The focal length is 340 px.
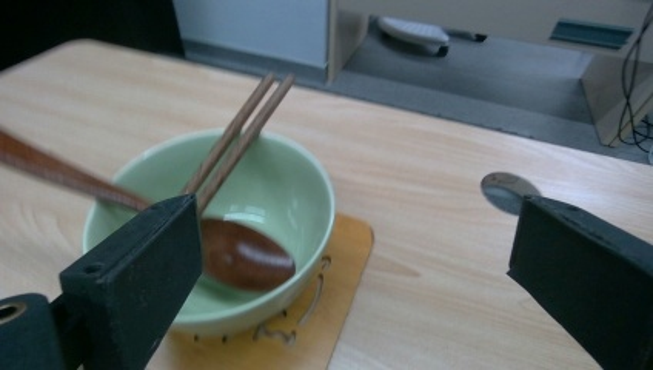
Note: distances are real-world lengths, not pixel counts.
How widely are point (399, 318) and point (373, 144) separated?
6.47 inches

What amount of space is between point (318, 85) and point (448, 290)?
1409 mm

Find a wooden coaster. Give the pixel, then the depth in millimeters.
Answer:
[339,309], 201 millimeters

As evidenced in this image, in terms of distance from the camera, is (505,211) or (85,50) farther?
(85,50)

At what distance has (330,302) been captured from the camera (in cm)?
20.3

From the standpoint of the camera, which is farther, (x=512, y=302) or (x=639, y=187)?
(x=639, y=187)

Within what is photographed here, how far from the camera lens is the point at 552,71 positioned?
1.70m

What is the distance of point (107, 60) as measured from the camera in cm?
40.8

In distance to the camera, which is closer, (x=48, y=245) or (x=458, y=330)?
(x=458, y=330)

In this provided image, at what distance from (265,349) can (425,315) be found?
0.318ft

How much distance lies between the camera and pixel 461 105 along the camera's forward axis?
1.45 meters

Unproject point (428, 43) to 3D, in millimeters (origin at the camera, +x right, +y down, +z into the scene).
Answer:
(537, -729, 1726)

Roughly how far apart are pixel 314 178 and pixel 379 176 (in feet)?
0.35

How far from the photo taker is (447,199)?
270 mm

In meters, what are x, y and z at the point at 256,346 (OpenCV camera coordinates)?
(-0.038, 0.089, 0.185)

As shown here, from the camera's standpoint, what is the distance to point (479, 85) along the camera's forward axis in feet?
5.19

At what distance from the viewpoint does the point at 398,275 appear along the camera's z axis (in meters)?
0.22

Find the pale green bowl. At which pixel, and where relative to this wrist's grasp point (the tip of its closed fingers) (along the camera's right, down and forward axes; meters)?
(284, 191), offset (-0.035, -0.002, 0.104)

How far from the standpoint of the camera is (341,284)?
0.21 meters
